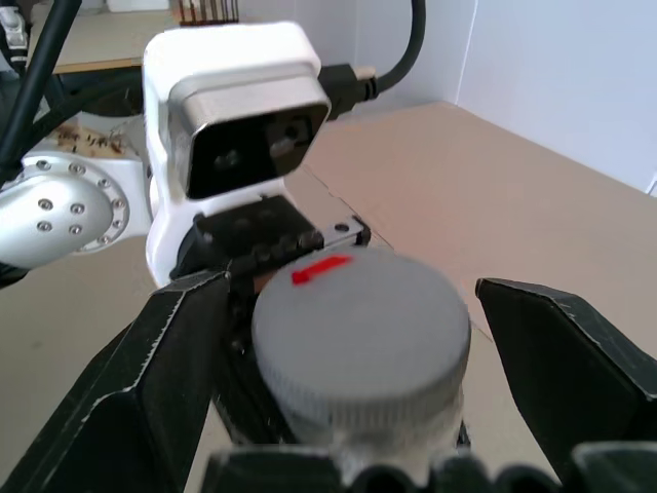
Which of the spot at pixel (87, 206) and the lid at (359, 335) is at the greater distance from the camera? -> the spot at pixel (87, 206)
Does the spot at pixel (345, 319) lie beyond 4.5 cm of the camera? (yes/no) -> yes
Depth check: which is nearer the camera, the spot at pixel (522, 348) or the spot at pixel (244, 222)? -> the spot at pixel (522, 348)
Looking at this photo, what's the depth of the spot at pixel (253, 180)? -> 13.1 cm
Please determine whether the spot at pixel (296, 165) is closer to the camera than the spot at pixel (222, 323). (yes/no) -> no
Between the lid at (359, 335) and the spot at pixel (244, 222), how far is it? -> 7.1 cm
